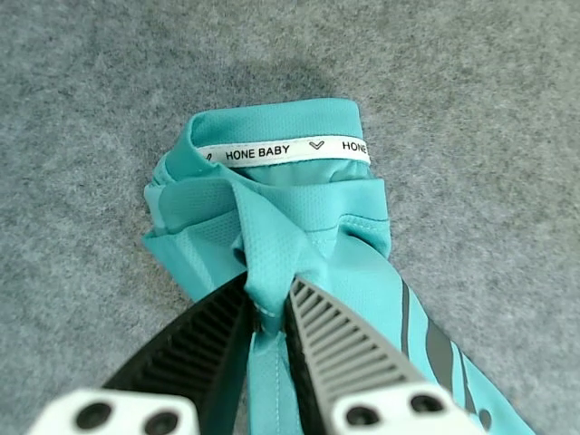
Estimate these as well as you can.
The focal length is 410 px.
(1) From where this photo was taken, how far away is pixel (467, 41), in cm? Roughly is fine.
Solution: In camera coordinates, pixel (467, 41) has a depth of 17 cm.
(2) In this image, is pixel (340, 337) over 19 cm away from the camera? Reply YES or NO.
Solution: NO.
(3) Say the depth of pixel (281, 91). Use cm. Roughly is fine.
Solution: The range from the camera to pixel (281, 91) is 17 cm.
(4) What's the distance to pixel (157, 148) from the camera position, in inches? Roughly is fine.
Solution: From the viewpoint of this photo, pixel (157, 148) is 7 in away.
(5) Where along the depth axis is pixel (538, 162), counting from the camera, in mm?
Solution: Measured from the camera, pixel (538, 162) is 184 mm away.
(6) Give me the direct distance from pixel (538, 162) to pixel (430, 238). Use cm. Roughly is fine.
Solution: distance from pixel (538, 162) to pixel (430, 238) is roughly 6 cm
